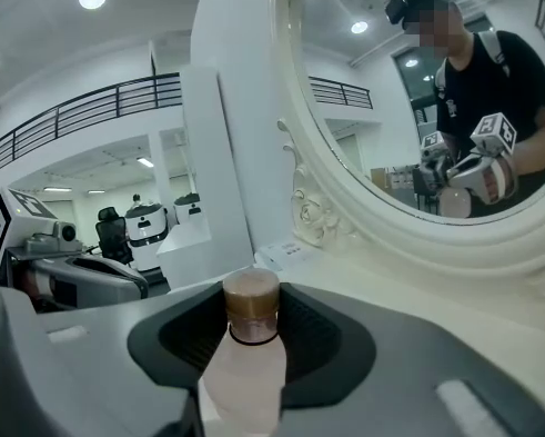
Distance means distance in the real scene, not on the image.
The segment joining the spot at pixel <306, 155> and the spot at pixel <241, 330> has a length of 237 mm.
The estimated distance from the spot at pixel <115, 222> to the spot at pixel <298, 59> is 4119 mm.
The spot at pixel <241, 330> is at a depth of 98 mm.
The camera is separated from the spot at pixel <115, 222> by 2653 mm.
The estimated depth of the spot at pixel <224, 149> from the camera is 1012 mm.
